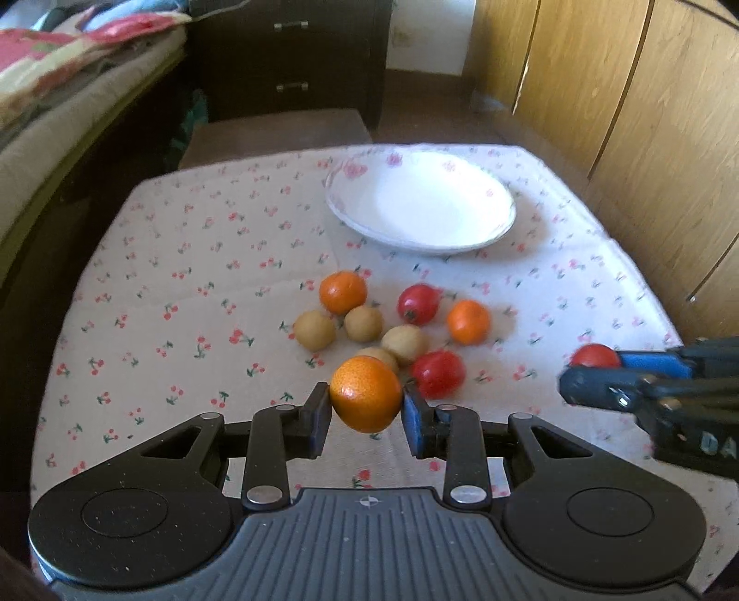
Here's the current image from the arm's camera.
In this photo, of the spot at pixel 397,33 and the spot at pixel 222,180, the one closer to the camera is the spot at pixel 222,180.
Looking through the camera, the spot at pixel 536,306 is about 277 millimetres away.
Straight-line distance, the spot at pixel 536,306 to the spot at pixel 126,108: 657 millimetres.
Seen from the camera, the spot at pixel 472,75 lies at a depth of 1152 millimetres.
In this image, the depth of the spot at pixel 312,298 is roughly 267 millimetres.
